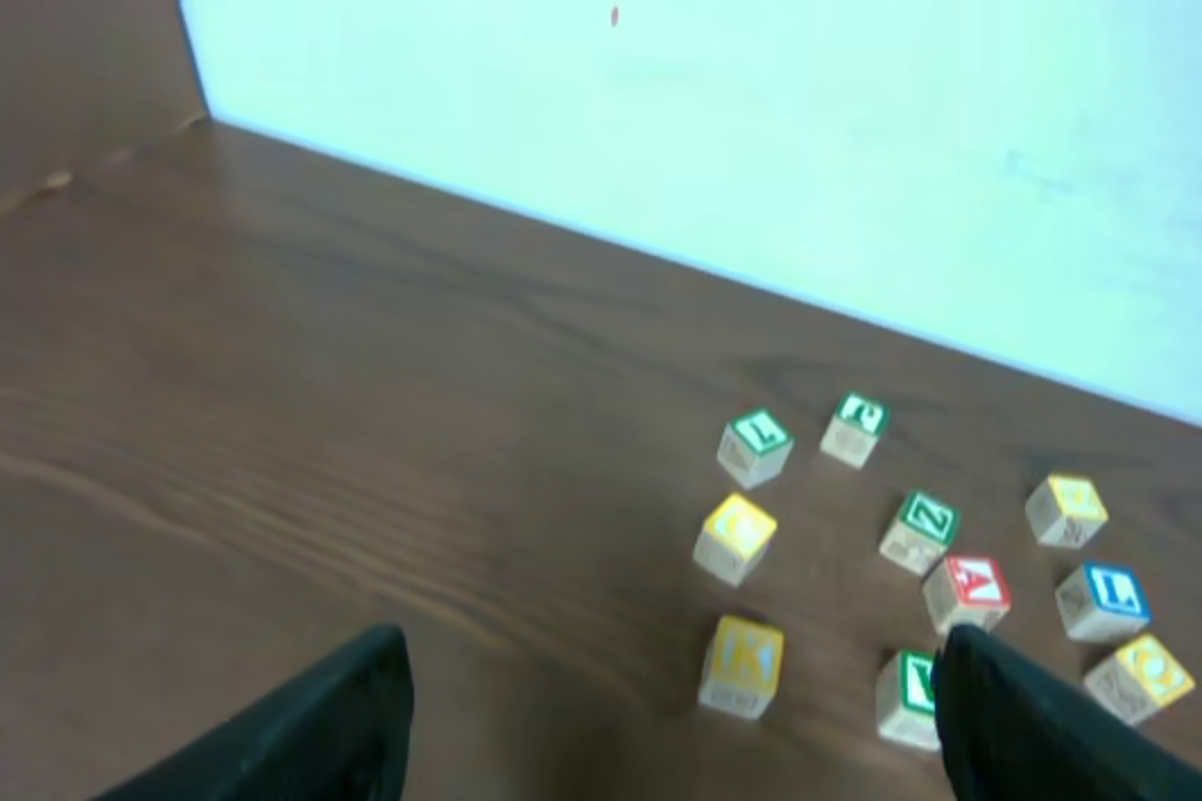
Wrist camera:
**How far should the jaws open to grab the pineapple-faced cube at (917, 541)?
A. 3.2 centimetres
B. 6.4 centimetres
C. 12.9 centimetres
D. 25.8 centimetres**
A. 3.2 centimetres

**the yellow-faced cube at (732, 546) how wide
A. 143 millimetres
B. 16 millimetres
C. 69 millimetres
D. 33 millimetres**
D. 33 millimetres

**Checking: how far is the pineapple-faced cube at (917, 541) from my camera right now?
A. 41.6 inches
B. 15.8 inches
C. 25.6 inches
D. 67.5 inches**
B. 15.8 inches

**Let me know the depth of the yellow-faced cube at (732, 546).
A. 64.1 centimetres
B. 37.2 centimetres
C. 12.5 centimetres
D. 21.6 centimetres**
B. 37.2 centimetres

